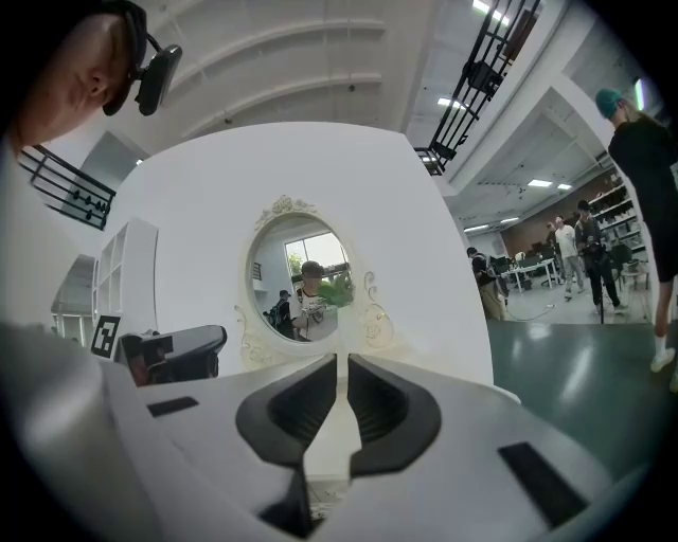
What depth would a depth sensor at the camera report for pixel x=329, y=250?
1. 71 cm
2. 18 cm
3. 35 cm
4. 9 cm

1. 71 cm

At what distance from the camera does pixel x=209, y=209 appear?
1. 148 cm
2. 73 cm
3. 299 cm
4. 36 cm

2. 73 cm

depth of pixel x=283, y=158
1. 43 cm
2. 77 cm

2. 77 cm

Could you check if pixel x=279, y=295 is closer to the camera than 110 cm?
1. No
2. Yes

2. Yes

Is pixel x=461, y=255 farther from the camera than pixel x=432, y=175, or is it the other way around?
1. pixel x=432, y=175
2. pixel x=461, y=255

1. pixel x=432, y=175

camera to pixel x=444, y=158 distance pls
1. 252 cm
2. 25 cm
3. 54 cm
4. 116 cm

1. 252 cm

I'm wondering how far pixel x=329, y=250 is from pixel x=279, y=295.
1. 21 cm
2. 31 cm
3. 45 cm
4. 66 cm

2. 31 cm

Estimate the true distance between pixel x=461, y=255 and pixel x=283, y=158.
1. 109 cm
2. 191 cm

1. 109 cm

